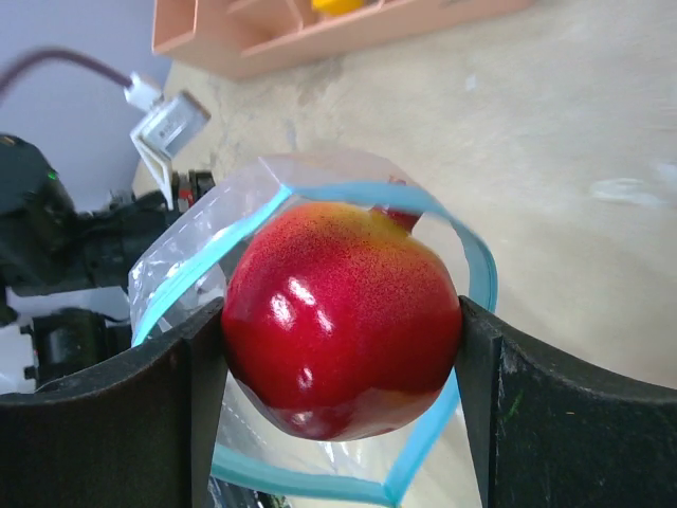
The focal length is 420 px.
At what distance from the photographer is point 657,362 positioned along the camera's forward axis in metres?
0.20

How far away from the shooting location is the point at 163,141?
0.26 m

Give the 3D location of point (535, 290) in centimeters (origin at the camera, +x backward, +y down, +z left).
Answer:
(-24.1, 1.8, -11.1)

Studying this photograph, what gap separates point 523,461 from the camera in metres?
0.09

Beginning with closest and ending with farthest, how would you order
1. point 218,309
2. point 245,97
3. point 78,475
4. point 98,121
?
1. point 78,475
2. point 218,309
3. point 245,97
4. point 98,121

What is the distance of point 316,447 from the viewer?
363 millimetres

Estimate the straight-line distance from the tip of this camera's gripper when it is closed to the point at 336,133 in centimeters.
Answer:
23.5

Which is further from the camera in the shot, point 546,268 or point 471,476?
point 471,476

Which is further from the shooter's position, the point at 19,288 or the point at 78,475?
the point at 19,288

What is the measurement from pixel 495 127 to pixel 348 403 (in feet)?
0.70

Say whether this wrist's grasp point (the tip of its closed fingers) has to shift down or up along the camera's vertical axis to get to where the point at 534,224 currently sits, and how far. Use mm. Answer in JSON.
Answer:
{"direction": "up", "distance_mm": 36}

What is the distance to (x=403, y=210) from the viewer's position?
13.2cm

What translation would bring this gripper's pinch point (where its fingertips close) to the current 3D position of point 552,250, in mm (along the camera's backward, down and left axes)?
(-86, -21, -119)

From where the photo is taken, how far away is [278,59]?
376mm

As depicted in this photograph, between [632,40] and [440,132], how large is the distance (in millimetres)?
113

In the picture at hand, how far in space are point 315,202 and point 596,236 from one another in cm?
17.1

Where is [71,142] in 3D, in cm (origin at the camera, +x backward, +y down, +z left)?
(-59.1, -16.9, 39.5)

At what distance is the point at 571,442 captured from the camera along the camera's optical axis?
0.219ft

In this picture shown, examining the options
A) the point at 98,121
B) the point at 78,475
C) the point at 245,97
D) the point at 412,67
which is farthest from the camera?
the point at 98,121

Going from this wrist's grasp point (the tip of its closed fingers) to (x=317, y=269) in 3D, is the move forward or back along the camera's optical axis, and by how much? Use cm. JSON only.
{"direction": "back", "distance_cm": 4.2}

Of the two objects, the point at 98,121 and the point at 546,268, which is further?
the point at 98,121

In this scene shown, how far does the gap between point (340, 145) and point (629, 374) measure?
0.26m

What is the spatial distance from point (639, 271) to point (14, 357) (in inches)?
20.89

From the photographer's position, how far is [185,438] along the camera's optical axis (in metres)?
0.10

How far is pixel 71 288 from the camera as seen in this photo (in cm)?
28.9

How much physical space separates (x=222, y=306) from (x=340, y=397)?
0.05 m

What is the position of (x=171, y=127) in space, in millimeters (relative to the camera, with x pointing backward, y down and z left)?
(-261, -84, 110)
